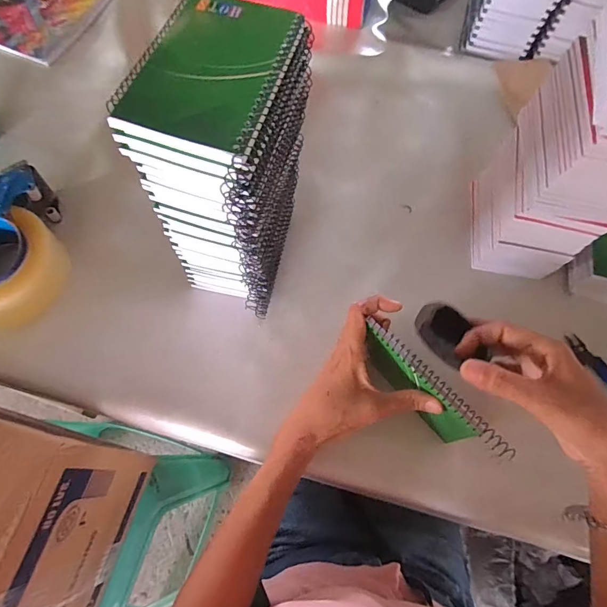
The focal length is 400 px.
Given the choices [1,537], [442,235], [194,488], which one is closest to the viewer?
[1,537]

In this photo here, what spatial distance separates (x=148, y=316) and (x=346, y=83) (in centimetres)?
43.0

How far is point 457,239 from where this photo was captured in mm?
495

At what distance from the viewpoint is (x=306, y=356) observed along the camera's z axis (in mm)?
425

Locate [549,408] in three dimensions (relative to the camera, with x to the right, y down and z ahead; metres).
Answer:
(0.175, 0.076, 0.289)

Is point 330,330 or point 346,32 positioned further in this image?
point 346,32

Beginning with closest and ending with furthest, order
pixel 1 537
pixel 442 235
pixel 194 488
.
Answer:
pixel 1 537, pixel 442 235, pixel 194 488

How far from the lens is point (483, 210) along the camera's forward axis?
481 mm

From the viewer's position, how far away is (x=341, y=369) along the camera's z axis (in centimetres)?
35.5

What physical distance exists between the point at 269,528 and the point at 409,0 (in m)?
0.779

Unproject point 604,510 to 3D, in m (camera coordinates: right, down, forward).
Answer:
(0.221, 0.154, 0.299)

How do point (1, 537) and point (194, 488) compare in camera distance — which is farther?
point (194, 488)

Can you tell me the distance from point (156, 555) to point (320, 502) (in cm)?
71.8

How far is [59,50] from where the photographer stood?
21.97 inches

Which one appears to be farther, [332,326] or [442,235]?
[442,235]

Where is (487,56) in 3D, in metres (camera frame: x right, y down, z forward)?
(0.277, -0.373, 0.625)

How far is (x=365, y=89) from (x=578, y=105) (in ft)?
1.029

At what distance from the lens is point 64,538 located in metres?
0.368

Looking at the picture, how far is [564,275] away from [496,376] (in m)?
0.250

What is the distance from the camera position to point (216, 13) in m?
0.270

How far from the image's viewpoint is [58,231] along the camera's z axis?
453mm

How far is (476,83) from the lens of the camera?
1.964ft

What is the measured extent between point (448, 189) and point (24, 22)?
2.106ft
